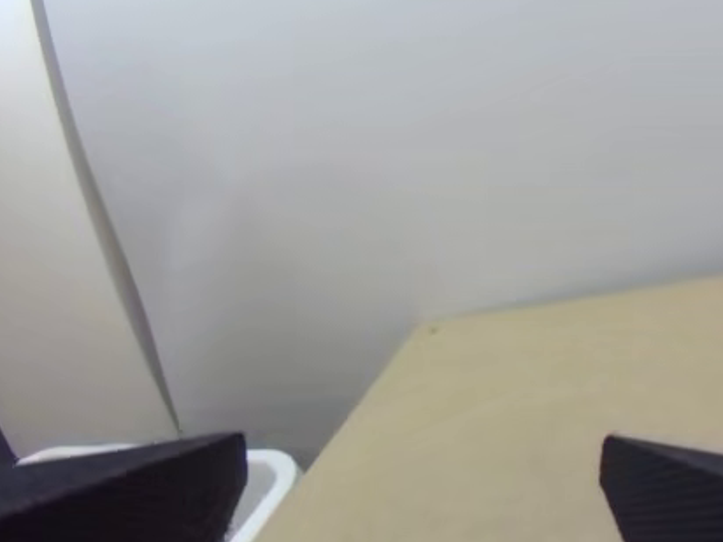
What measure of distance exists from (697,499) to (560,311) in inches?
18.82

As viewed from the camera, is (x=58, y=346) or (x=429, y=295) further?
(x=58, y=346)

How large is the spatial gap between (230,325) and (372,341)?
0.185m

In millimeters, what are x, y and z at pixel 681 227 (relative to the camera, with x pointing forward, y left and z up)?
(501, -293, 43)

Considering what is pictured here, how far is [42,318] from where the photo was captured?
86.7 centimetres

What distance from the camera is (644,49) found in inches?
18.61

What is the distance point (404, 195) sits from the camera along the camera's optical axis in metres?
0.593

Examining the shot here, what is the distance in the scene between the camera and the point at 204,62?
0.630 meters

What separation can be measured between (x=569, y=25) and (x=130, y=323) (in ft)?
2.144

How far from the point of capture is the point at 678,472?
0.075 meters

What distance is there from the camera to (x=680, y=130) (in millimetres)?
481

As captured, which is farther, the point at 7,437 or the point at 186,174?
the point at 7,437

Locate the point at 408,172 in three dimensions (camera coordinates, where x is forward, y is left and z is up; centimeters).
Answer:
(58.4, -4.4, 9.6)

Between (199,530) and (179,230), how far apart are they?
25.94 inches

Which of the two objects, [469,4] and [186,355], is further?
[186,355]

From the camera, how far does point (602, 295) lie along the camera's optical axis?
1.739 feet

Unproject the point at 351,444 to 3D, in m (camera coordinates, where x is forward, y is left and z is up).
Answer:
(0.421, 0.008, -0.124)

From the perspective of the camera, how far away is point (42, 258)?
2.709ft

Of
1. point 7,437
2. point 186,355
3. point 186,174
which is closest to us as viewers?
point 186,174

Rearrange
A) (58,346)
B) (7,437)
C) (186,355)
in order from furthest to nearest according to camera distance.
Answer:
(7,437), (58,346), (186,355)

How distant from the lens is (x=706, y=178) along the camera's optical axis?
1.583 feet

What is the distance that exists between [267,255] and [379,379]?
226 mm

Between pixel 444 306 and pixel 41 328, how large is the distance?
2.177 feet
